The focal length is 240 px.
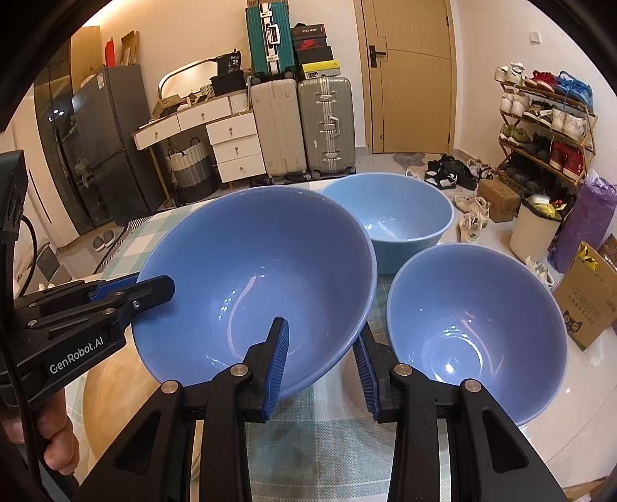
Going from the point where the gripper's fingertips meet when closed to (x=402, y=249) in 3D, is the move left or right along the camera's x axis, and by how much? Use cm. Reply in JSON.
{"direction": "right", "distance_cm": 8.6}

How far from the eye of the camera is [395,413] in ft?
0.219

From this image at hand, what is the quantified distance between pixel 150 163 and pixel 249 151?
1.057 m

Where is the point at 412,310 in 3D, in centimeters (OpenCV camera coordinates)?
(9.1, 4.2, 21.5)

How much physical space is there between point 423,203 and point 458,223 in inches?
43.60

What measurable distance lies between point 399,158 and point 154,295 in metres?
2.472

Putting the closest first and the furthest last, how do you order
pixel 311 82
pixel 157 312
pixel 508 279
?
pixel 157 312, pixel 508 279, pixel 311 82

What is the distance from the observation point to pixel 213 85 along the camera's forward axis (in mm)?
1270

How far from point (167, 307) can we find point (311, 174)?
1.813 metres

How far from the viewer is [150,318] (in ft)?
0.471

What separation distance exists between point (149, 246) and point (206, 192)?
5.439 ft

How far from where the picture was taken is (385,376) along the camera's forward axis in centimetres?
7.9

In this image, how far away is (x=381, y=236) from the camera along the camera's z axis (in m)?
0.367

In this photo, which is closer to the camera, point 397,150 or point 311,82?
point 311,82

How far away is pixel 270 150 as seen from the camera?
1.657 m

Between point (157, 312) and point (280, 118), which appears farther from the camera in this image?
point (280, 118)

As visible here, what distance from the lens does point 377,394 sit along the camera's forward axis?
0.074m

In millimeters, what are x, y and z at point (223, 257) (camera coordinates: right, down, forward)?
(-93, -10, 217)

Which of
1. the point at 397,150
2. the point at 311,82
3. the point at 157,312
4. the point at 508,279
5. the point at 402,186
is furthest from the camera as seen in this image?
the point at 397,150

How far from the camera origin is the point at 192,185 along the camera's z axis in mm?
1769

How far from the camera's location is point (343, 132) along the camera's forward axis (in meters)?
1.584

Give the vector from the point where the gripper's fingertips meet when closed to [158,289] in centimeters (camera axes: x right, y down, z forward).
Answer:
(-11.6, -2.1, 1.1)

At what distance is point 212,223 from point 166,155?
81.78 inches

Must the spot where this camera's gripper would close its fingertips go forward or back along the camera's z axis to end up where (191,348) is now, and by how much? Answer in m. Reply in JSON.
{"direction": "forward", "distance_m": 0.029}

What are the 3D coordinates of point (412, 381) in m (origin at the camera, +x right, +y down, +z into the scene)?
(0.033, 0.040, 0.072)

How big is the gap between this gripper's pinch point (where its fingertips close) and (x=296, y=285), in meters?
0.088

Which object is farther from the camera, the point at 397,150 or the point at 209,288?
the point at 397,150
